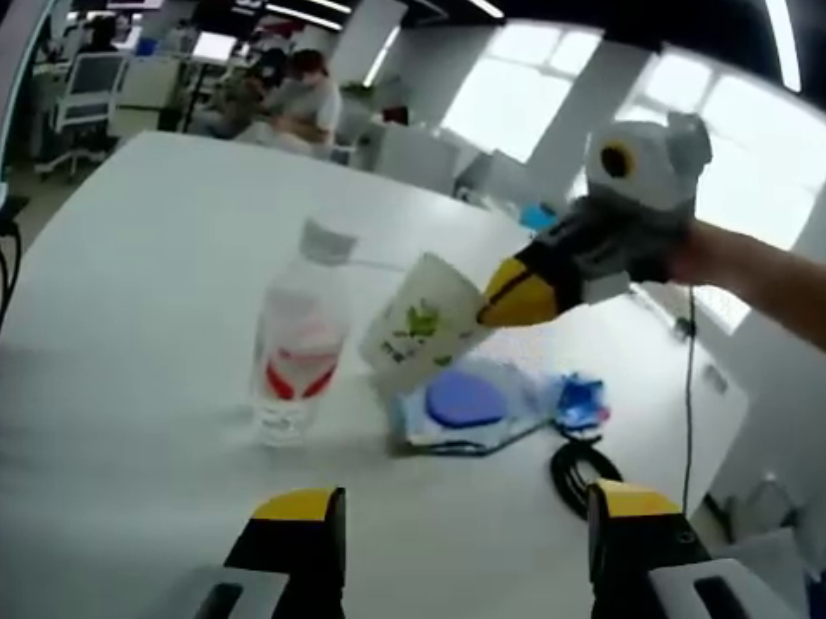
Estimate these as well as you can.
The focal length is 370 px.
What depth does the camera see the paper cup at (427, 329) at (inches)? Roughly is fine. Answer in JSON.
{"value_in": 9}

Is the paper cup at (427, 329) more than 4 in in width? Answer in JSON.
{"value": false}

